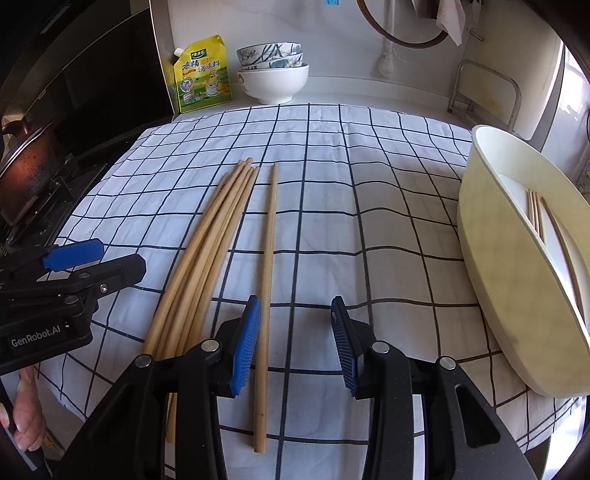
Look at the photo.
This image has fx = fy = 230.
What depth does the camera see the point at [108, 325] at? It's 12.4 centimetres away.
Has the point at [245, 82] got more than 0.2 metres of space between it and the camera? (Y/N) Y
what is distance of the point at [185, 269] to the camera It's 14.9 centimetres away.
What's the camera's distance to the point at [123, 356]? About 11.1 centimetres.
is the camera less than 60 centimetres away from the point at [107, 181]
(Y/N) Y
